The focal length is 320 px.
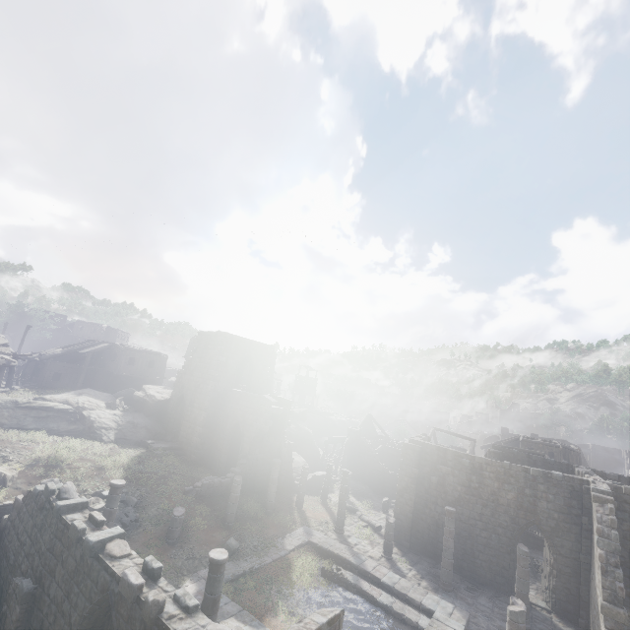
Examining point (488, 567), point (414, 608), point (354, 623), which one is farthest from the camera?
point (488, 567)

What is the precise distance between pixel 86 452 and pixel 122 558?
16.9 meters

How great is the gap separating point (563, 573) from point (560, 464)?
10.8 meters

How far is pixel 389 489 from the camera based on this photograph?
31938 mm

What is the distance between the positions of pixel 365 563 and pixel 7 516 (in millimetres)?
16516

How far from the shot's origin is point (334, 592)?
610 inches

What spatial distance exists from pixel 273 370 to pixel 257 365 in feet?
52.8

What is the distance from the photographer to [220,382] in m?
26.5

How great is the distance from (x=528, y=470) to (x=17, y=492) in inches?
1081

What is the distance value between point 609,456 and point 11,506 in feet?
286

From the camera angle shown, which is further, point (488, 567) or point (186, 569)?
point (488, 567)

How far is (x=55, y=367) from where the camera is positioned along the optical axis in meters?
33.7

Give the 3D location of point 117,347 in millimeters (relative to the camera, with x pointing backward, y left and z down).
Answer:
(-35656, 22341, 3733)

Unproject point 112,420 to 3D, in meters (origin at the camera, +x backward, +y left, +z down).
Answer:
(-25.75, 16.54, 8.65)

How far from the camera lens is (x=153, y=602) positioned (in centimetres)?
608

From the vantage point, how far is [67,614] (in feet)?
25.5

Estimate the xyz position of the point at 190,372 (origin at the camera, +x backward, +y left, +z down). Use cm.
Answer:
(-2845, 1125, 520)

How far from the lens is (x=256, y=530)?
18766 mm

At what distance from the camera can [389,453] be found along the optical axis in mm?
38719

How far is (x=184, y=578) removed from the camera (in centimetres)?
1373

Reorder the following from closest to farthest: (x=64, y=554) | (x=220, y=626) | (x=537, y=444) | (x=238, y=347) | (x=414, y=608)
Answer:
(x=220, y=626)
(x=64, y=554)
(x=414, y=608)
(x=238, y=347)
(x=537, y=444)

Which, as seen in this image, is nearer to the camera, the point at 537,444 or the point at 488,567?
the point at 488,567

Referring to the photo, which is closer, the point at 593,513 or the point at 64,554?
the point at 64,554
